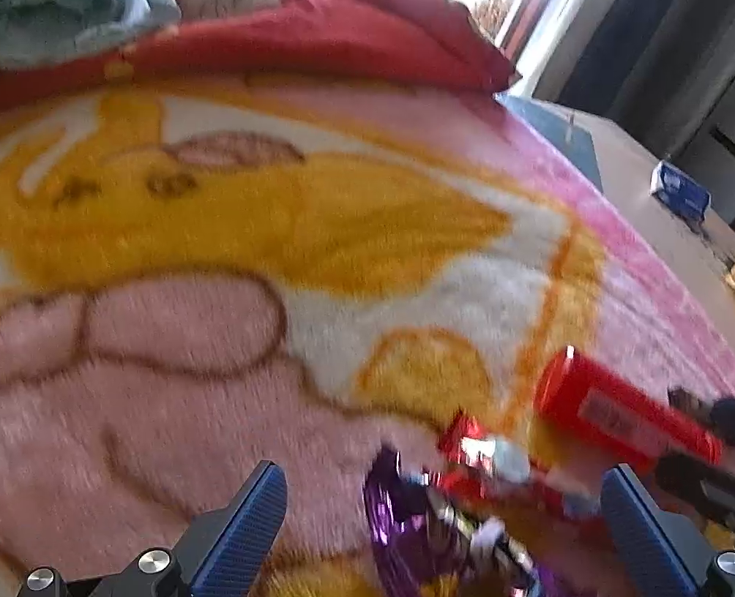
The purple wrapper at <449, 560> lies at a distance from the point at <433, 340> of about 9.8 cm.
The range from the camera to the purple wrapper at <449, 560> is 10.9 cm.
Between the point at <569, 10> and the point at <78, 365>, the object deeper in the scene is the point at <569, 10>.
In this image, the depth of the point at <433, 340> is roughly 19.0 cm.
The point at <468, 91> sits 45.6 cm from the camera.
